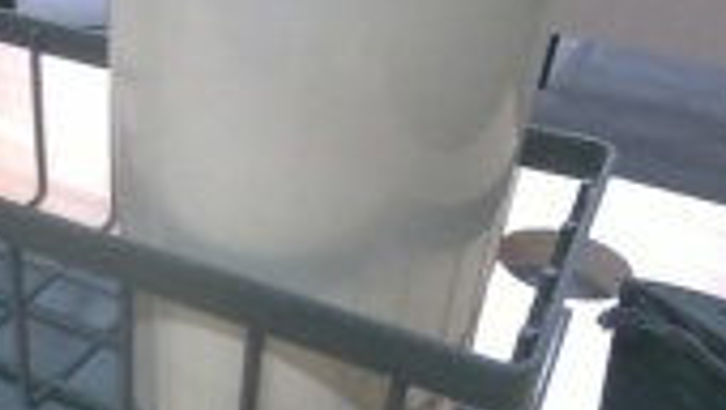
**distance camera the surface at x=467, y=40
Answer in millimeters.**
About 148 millimeters

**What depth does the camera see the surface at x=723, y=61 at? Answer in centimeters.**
About 162 centimeters

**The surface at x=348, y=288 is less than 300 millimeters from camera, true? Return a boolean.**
True

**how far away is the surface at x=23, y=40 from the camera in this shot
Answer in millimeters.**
About 269 millimeters

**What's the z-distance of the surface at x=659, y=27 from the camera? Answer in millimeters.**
About 1625 millimeters

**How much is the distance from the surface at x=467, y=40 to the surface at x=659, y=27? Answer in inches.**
About 61 inches

